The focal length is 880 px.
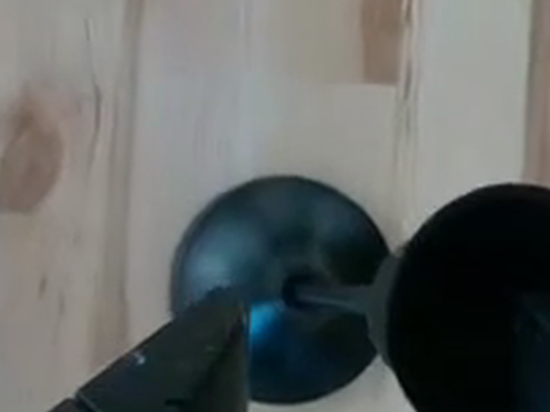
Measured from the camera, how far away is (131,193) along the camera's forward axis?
272 mm

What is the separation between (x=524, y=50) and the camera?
29.6 centimetres

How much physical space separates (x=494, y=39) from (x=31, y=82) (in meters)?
0.15

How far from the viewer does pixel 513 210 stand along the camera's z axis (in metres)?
0.11

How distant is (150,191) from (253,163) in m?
0.03

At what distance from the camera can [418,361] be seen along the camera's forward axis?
4.23 inches

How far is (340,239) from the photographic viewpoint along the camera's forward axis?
0.26 meters

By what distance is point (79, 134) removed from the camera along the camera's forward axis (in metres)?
0.27

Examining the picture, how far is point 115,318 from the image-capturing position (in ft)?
0.88

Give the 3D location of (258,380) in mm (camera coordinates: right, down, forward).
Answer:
(-5, 52, 262)

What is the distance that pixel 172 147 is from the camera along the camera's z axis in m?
0.28

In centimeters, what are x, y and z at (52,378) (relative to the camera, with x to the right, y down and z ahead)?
(-6.6, 5.1, 26.4)

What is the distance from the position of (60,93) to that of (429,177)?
120 mm

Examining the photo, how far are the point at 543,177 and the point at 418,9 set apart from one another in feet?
0.23

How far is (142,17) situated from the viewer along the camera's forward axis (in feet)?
0.91

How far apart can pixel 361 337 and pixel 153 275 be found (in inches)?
2.61

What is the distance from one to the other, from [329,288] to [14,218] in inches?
3.85

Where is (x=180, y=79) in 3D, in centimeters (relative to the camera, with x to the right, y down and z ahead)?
(-3.0, -4.0, 27.7)
